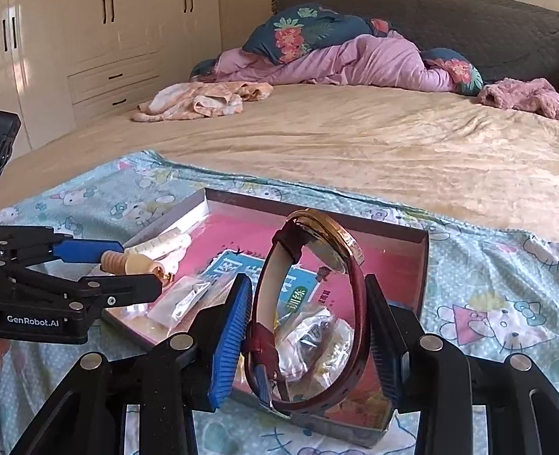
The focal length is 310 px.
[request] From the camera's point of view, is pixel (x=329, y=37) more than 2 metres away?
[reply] nope
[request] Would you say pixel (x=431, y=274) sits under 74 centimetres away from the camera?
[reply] yep
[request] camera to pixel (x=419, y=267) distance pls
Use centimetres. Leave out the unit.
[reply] 30.3
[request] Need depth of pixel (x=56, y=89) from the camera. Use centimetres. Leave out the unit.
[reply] 155.6
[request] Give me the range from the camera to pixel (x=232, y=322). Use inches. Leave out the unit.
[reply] 3.7
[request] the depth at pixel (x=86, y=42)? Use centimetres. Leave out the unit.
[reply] 158.4
